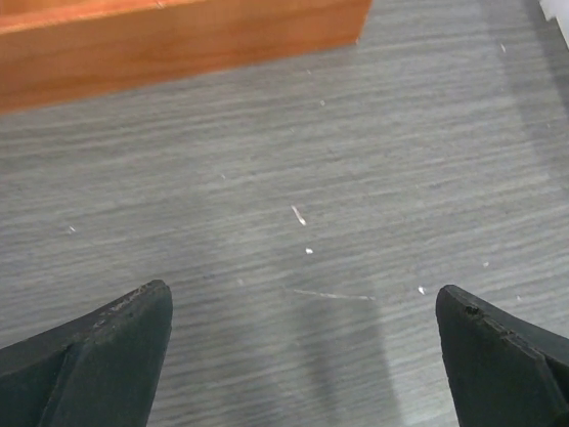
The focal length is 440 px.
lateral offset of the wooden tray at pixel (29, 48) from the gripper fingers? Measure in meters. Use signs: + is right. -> -0.109
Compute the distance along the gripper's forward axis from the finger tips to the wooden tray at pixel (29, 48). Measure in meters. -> 0.087
